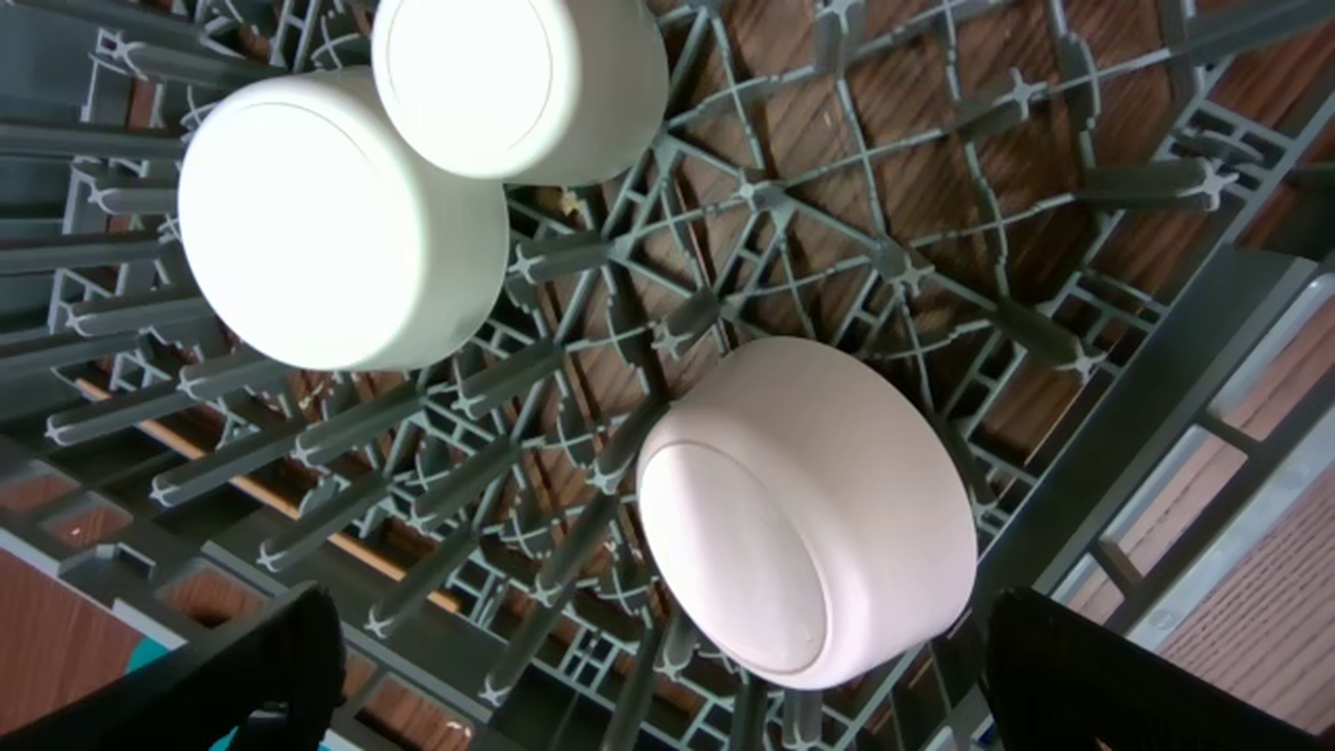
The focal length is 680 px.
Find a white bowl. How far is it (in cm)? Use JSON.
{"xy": [804, 501], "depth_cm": 18.4}
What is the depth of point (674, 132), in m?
0.275
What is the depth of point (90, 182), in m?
0.330
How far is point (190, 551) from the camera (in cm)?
31.4
